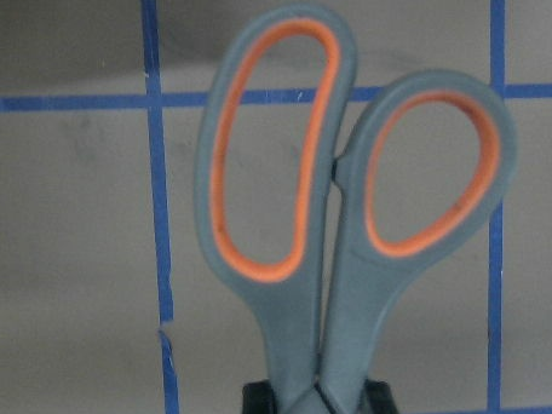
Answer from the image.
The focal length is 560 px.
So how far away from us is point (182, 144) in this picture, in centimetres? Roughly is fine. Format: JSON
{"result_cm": 39}
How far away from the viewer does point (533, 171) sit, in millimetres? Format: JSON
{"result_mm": 401}
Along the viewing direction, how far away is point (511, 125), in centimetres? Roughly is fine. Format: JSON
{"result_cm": 14}
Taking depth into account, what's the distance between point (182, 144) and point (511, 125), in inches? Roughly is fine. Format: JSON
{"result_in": 11}
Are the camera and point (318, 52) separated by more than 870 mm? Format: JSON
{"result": false}
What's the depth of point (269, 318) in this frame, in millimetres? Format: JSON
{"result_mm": 142}
